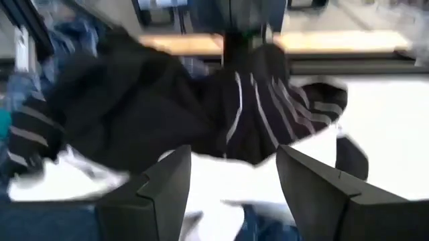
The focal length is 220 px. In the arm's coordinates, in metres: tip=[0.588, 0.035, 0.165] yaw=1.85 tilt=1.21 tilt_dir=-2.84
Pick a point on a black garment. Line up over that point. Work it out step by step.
Black garment: pixel (134, 111)
Where the gripper would land: (233, 212)
Offset right in the image ≈ -0.081 m
Offset up in the image ≈ 0.079 m
Image right, in the arm's axes = (cos(yaw), sin(yaw)) = (cos(1.85), sin(1.85)) = (-0.276, 0.961)
Image up, in the arm's axes = (-sin(yaw), cos(yaw)) = (-0.961, -0.276)
Move = offset right * image right + offset up * image up = -0.081 * (-0.276, 0.961) + 0.079 * (-0.961, -0.276) = (-0.054, -0.100) m
New position = tip + move = (0.588, 0.035) + (-0.054, -0.100) = (0.534, -0.065) m
Distance to move = sqrt((-0.054)^2 + (-0.100)^2) = 0.114 m
Lined up to begin with (within 0.02 m)? 0.114 >= 0.02, so no
